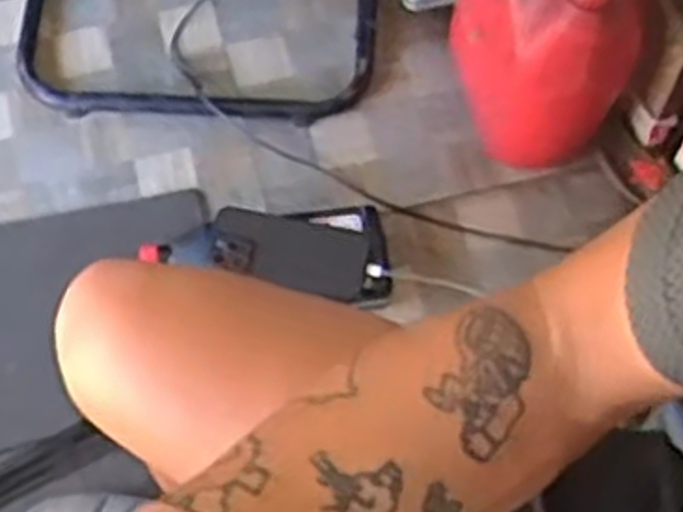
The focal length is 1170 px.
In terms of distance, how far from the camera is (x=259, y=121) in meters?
1.363

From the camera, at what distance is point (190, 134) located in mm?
1359

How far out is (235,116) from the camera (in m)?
1.362

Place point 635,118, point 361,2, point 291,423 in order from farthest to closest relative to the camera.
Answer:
point 361,2 > point 635,118 > point 291,423

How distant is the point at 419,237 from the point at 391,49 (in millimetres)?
246

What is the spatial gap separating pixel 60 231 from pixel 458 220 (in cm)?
44.8

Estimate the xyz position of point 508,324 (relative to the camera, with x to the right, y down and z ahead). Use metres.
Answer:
(0.065, 0.027, 0.467)

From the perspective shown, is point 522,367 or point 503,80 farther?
point 503,80

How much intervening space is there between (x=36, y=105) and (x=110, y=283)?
0.765 m

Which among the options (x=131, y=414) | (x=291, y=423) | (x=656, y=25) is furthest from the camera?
(x=656, y=25)

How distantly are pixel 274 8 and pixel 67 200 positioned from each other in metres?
0.363

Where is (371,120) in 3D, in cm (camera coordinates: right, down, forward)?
(3.4, -15.9, 137.9)

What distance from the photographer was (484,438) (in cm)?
45.4

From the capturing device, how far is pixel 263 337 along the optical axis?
661 mm

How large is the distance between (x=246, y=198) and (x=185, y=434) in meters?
0.721

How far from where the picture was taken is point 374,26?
1.421 meters

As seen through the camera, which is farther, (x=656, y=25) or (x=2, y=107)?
(x=2, y=107)

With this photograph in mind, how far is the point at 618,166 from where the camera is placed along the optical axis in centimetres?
134.6

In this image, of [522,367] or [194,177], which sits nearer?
[522,367]

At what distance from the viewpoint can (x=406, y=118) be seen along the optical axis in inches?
54.70

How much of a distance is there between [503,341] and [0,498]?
856 mm

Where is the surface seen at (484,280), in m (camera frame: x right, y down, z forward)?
(0.155, 0.026, 1.298)

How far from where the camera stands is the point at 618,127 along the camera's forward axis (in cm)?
133.9
